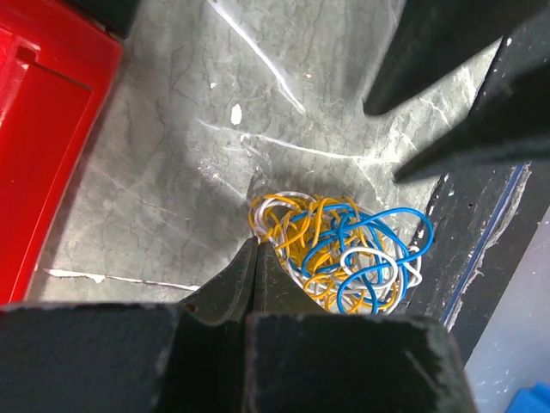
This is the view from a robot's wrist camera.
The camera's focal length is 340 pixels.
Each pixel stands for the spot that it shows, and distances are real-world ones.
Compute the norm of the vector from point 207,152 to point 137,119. 3.1 centimeters
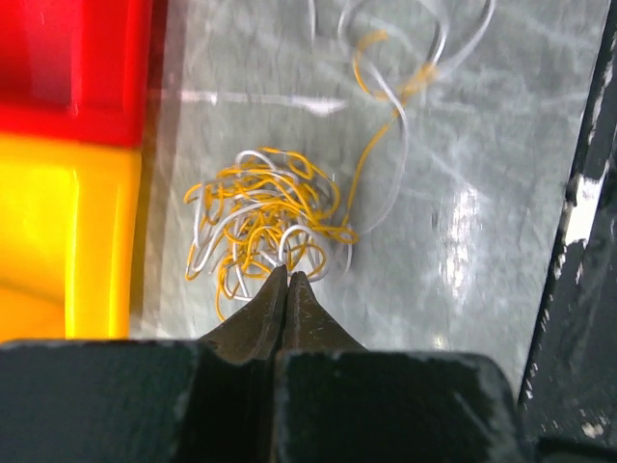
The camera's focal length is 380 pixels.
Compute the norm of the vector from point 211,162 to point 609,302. 20.4 centimeters
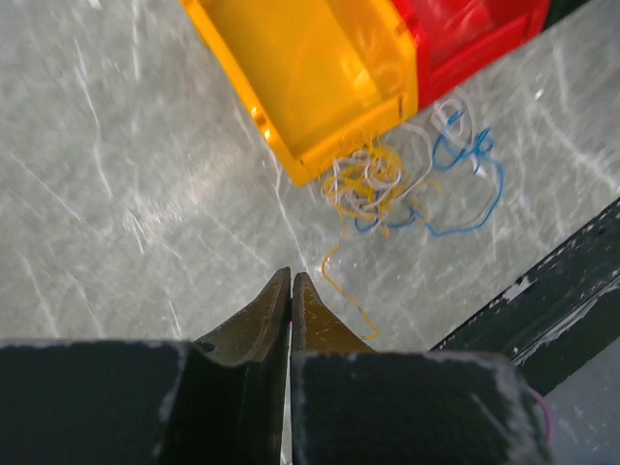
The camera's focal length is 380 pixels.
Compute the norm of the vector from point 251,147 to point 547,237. 30.0 centimeters
